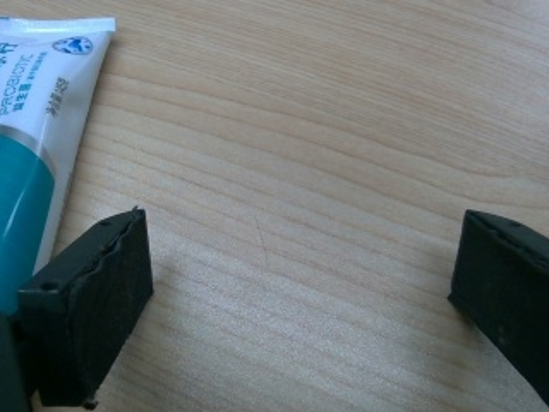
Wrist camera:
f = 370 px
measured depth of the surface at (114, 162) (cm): 12.1
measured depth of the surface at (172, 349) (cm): 9.4
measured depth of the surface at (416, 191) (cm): 11.6
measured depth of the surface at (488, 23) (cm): 15.5
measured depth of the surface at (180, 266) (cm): 10.4
